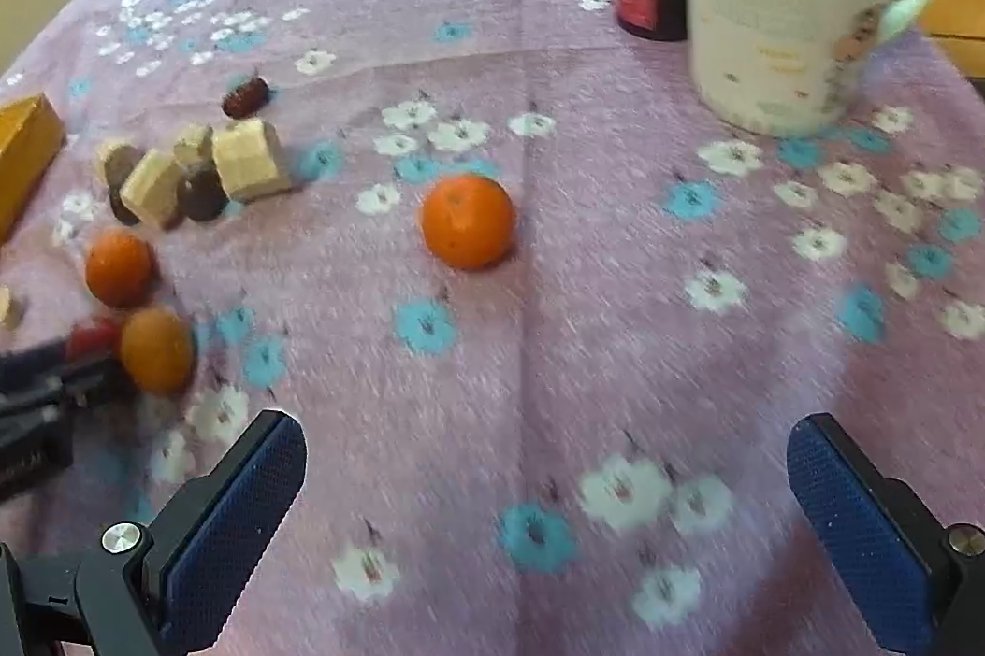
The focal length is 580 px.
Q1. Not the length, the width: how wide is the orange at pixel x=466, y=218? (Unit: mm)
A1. It measures about 35 mm.

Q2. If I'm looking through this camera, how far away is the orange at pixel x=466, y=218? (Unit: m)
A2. The camera is 0.200 m from the orange at pixel x=466, y=218.

